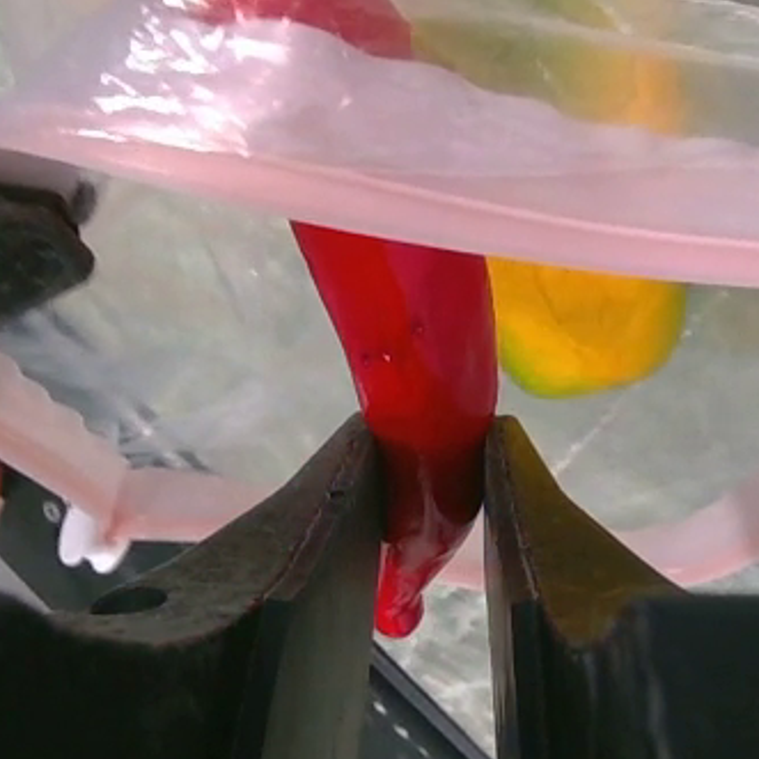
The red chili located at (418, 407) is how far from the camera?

Roughly 12.5 cm.

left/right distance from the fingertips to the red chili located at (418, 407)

Roughly 0.1 cm left for the red chili located at (418, 407).

